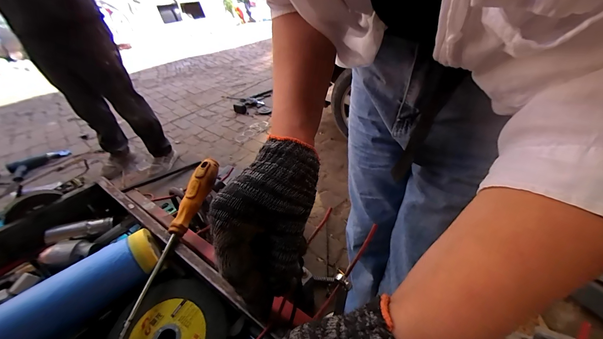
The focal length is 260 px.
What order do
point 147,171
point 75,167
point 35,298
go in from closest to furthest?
point 35,298 < point 147,171 < point 75,167

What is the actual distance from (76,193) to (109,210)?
53 millimetres

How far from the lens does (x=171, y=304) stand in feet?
0.82

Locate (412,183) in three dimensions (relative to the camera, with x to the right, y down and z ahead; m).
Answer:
(0.219, 0.027, 0.502)

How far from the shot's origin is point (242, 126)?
83.43 inches

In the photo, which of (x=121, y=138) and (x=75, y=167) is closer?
(x=121, y=138)

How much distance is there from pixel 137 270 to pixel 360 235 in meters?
0.49

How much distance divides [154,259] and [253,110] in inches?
85.99

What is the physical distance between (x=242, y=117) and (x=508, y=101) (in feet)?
7.12

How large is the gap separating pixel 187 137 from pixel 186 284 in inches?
76.26

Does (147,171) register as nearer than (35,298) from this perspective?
No

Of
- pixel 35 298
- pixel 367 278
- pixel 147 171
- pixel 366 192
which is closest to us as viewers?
pixel 35 298

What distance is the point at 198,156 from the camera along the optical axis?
5.809 ft

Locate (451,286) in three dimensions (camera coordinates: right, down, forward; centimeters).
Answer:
(7.6, 5.9, 13.0)

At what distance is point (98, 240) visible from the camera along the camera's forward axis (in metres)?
0.35

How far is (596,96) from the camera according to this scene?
0.14 m

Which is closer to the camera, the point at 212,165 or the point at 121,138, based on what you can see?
the point at 212,165

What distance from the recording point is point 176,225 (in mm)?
284

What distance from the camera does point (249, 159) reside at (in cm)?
168.6

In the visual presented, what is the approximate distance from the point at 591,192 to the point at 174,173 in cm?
177.7

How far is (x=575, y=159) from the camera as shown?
0.463 feet

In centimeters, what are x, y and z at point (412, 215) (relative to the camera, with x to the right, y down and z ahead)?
(21.5, 9.0, 49.5)

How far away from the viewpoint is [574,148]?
0.474ft
